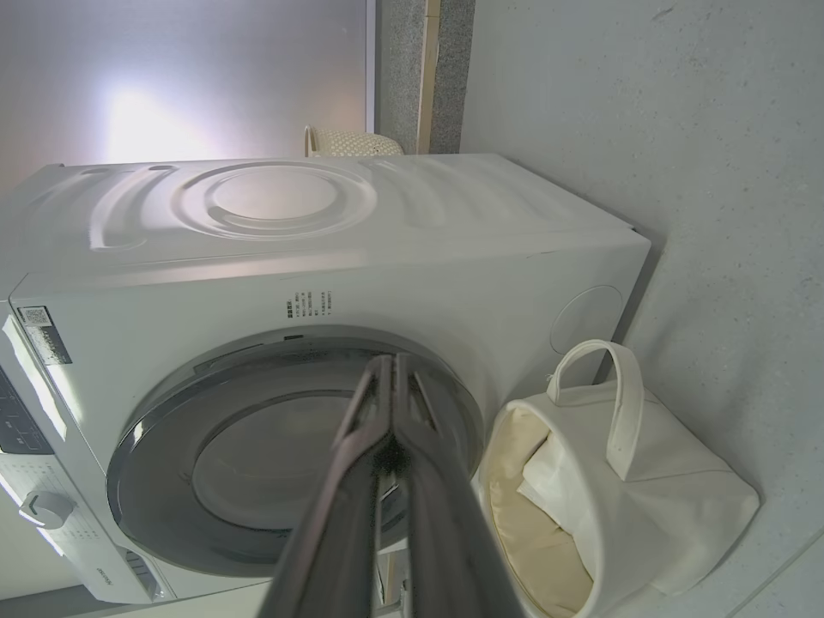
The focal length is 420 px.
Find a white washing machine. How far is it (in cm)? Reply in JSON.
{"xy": [139, 327], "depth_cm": 36.7}
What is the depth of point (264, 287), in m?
0.380
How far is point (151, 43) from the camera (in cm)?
91.6
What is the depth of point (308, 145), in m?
0.898
